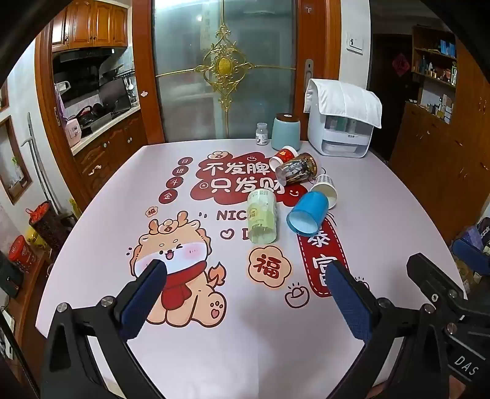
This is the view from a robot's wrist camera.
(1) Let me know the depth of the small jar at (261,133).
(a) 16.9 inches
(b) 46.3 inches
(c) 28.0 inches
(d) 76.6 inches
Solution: c
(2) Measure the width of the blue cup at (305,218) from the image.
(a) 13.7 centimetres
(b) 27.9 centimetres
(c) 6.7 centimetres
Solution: c
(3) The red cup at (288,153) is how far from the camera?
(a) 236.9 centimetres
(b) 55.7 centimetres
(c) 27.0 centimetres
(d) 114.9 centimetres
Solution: b
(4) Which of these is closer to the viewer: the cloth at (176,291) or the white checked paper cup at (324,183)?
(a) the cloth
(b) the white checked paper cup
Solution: a
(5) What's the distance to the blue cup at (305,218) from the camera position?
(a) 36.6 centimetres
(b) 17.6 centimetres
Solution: a
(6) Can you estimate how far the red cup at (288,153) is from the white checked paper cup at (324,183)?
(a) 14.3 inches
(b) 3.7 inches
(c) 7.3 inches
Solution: c
